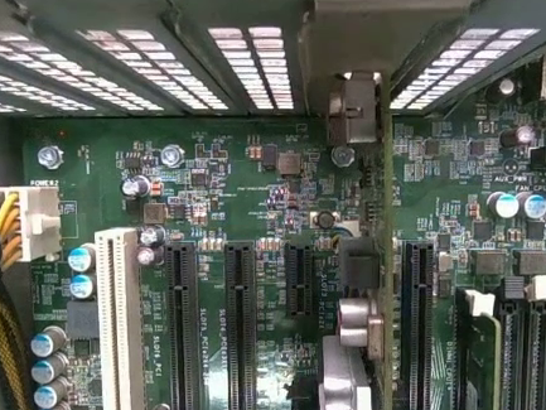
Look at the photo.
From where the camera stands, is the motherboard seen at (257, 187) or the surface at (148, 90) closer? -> It's the surface at (148, 90).
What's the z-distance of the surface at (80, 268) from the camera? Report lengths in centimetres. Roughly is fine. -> Somewhere near 17 cm.
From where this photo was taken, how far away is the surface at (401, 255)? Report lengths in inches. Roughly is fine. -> Looks like 7 in.
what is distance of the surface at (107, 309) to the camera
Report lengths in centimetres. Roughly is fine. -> 17 cm or so.
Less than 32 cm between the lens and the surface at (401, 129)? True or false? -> True
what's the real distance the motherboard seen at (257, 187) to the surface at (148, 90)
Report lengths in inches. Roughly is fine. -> Approximately 2 in.
